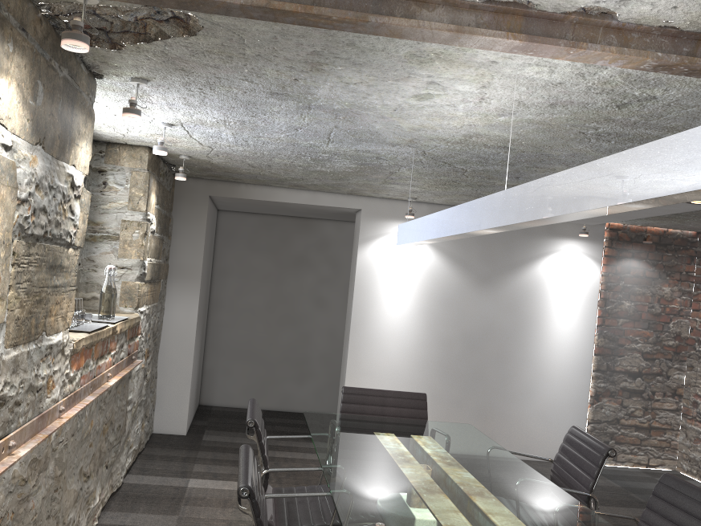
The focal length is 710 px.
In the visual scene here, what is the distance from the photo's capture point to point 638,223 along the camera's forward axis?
583cm

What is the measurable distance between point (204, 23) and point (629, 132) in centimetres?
186

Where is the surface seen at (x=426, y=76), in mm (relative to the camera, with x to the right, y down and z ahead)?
(265, -650, 2511)

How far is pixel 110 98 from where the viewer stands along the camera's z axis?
3.27 metres

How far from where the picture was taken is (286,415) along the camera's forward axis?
7.14 m

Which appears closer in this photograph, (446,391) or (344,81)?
(344,81)

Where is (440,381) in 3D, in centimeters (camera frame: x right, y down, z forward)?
(78, 103, 617)

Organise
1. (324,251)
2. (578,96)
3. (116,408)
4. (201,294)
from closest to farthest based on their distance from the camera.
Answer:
(578,96) → (116,408) → (201,294) → (324,251)

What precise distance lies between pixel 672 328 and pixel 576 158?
85.4 inches

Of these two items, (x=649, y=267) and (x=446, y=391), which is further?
(x=446, y=391)

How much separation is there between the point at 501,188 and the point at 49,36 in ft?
11.0

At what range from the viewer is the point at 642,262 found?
18.7ft

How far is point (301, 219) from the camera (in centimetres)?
739

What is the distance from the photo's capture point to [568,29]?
1.89 metres

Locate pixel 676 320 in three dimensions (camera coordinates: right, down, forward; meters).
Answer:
(2.34, 0.41, 5.18)

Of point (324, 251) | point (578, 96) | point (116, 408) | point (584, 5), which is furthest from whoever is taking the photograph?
point (324, 251)

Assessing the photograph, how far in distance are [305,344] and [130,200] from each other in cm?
328

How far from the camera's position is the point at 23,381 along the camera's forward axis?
2.28 metres

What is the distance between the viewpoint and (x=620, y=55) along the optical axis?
1867 millimetres

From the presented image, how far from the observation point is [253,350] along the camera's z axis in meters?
7.31

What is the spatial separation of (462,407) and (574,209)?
4.71 metres

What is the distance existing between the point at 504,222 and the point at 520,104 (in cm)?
79

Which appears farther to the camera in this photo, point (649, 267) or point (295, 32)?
point (649, 267)
